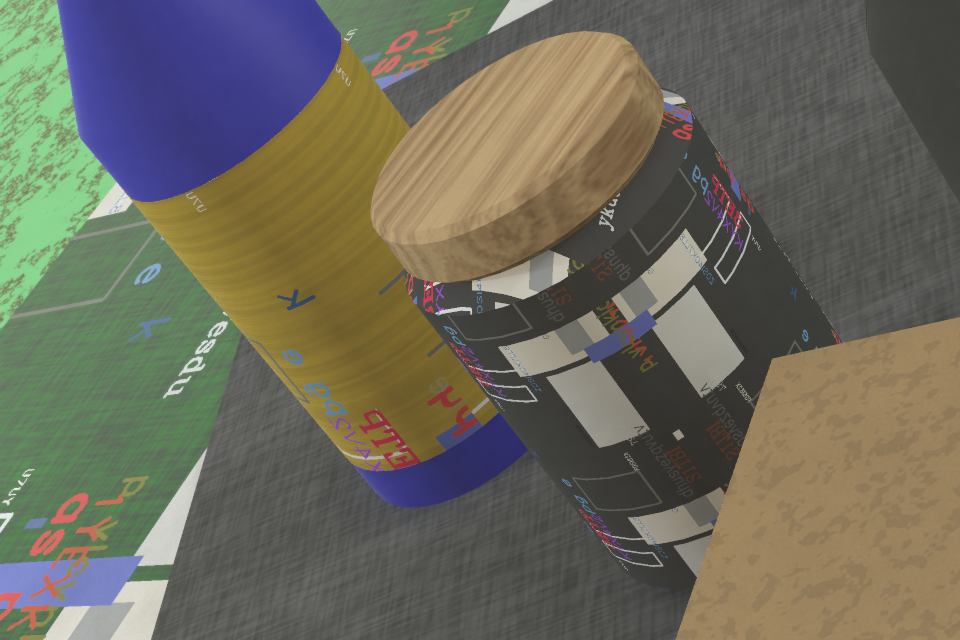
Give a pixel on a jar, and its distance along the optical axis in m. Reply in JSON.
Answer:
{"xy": [599, 285], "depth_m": 0.447}

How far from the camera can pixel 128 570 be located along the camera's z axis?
2.194 feet

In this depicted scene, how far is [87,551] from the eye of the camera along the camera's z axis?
69.3 centimetres

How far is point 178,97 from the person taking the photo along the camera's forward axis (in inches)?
20.69

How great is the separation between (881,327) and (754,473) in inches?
5.17

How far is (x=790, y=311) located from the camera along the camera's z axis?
1.565ft

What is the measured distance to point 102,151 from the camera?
21.38 inches

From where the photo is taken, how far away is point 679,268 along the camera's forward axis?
0.453m

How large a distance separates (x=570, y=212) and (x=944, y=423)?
9.0 centimetres

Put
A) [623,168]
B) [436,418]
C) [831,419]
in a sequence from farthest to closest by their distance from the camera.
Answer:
[436,418] → [623,168] → [831,419]

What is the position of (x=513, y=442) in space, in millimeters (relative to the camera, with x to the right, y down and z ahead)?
(9, 33, 586)

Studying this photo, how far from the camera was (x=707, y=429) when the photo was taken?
0.467 metres

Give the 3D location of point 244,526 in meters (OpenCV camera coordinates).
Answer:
(-0.070, 0.061, 0.644)

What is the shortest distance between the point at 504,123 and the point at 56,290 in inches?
17.56

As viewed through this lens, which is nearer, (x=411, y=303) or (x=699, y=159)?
(x=699, y=159)

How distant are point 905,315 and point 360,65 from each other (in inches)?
6.00

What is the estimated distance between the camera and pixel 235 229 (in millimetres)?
544

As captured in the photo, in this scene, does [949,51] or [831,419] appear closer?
[949,51]
